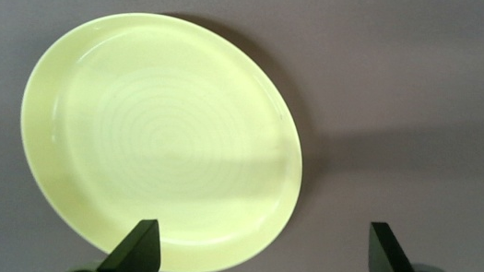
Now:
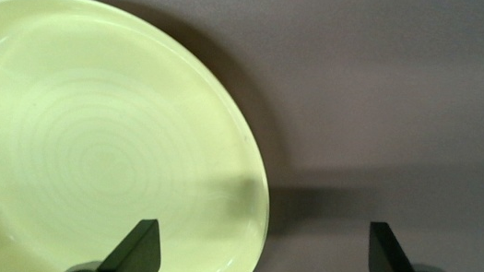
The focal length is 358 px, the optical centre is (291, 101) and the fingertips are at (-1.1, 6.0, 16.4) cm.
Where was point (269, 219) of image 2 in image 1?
[301, 178]
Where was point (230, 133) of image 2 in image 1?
[269, 113]
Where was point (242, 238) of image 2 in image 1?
[278, 196]
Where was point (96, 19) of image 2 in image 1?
[165, 29]
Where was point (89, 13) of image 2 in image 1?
[160, 24]
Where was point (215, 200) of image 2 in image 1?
[257, 166]
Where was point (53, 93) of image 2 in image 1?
[130, 87]
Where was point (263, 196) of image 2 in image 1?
[297, 162]
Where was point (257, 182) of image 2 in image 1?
[292, 151]
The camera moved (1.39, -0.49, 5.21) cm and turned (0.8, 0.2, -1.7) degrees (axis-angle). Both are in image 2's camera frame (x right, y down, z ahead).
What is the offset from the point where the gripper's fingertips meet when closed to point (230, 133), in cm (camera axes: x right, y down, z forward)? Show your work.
In image 1: (269, 113)
Lens distortion: small
Corrected for the turn = (269, 113) rotated by (-0.8, -0.2, 1.7) degrees = (267, 117)
Parallax in x = 267 − 230 = 37 px
Pixels from centre = 267 − 291 = -24 px
Depth = (focal length × move right − pixels from centre × move ahead) / parallax = (358 × 1.39 − (-24) × 5.21) / 37 = (497.62 − (-125.04)) / 37 = 622.66 / 37 = 16.8 cm
Right of the camera = (x − centre x) × depth / focal length = (230 − 291) × 16.8 / 358 = -2.9 cm
Down from the camera = (y − centre y) × depth / focal length = (133 − 101) × 16.8 / 358 = 1.5 cm
Offset = (right, down, depth) − fingertips = (-2.9, 1.5, 16.8) − (-1.1, 6.0, 16.4) = (-1.8, -4.5, 0.4) cm
Between the fingers? no
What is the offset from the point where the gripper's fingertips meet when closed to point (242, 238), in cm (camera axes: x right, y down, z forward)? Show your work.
In image 1: (278, 196)
Lens distortion: small
Corrected for the turn = (278, 196) rotated by (-0.8, -0.2, 1.7) degrees = (274, 201)
Parallax in y = 201 − 238 = -37 px
Pixels from centre = 201 − 101 = 100 px
Depth = (focal length × move down − pixels from centre × move ahead) / parallax = (358 × (-0.49) − 100 × 5.21) / (-37) = (-175.42 − 521) / (-37) = -696.42 / (-37) = 18.8 cm
Right of the camera = (x − centre x) × depth / focal length = (242 − 291) × 18.8 / 358 = -2.6 cm
Down from the camera = (y − centre y) × depth / focal length = (238 − 101) × 18.8 / 358 = 7.2 cm
Offset = (right, down, depth) − fingertips = (-2.6, 7.2, 18.8) − (-1.1, 6.0, 16.4) = (-1.5, 1.2, 2.4) cm
Between the fingers? no
